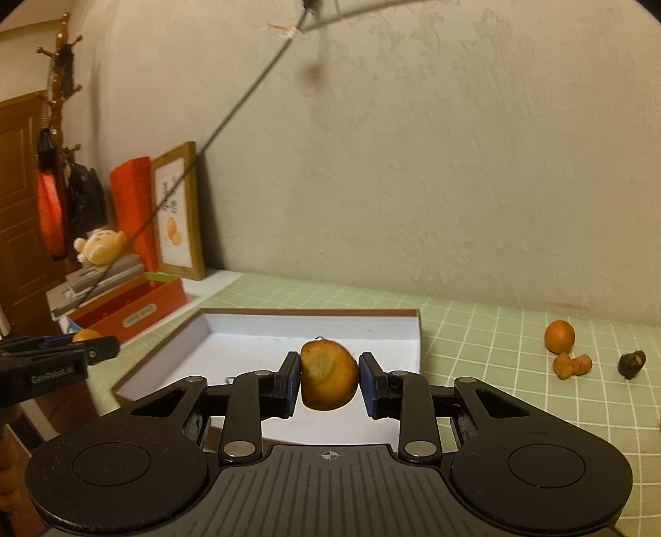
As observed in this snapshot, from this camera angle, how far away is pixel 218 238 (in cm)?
76.0

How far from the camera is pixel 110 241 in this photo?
2.666ft

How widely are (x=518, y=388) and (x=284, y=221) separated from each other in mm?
515

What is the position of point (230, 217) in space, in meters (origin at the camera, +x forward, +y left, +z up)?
(0.706, 0.238, 0.163)

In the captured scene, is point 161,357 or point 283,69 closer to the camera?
point 161,357

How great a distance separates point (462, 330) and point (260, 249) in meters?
0.472

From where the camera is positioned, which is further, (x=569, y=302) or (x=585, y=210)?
(x=569, y=302)

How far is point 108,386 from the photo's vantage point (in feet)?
1.162

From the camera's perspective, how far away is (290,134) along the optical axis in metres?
0.527

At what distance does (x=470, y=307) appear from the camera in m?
0.426

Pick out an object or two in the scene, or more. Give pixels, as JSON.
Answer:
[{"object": "dark fruit", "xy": [632, 364]}]

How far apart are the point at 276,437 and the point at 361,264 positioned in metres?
0.360

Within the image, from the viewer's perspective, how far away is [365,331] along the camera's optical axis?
393mm

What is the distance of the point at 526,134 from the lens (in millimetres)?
321

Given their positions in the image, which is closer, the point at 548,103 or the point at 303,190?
the point at 548,103

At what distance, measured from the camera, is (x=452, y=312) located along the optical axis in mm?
425

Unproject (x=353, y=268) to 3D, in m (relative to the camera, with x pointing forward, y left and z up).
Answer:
(0.570, -0.045, 0.032)

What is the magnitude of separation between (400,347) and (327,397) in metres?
0.267
